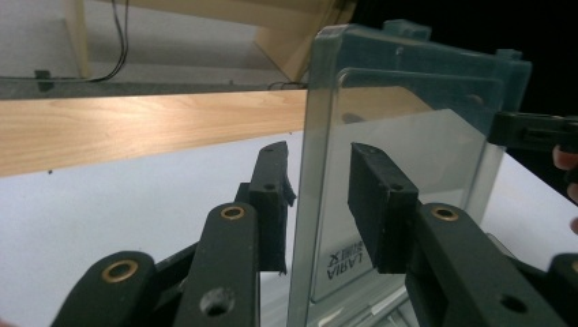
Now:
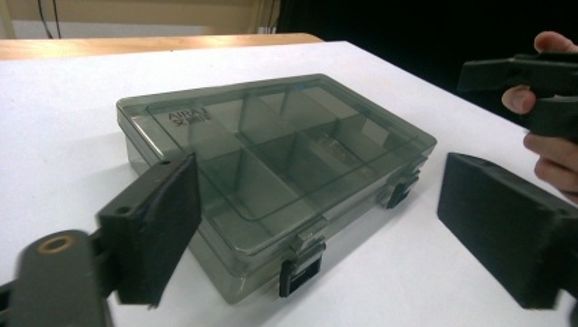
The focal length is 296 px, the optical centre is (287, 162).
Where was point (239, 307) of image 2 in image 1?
out of view
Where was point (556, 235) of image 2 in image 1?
on the gripper
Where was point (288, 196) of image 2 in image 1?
out of view
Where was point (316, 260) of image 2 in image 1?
out of view
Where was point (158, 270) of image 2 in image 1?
on the gripper
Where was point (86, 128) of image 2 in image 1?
hidden
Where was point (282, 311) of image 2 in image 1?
out of view
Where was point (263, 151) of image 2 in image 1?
out of view
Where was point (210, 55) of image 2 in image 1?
hidden
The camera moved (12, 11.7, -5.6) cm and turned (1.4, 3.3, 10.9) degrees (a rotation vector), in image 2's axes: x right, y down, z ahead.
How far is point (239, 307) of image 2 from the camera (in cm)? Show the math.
In image 1: out of view, so can't triangulate
Estimated depth ~ 14.5 cm
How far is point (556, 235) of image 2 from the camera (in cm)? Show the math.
In image 1: it moves with the camera, so can't triangulate
Estimated depth ~ 6.1 cm
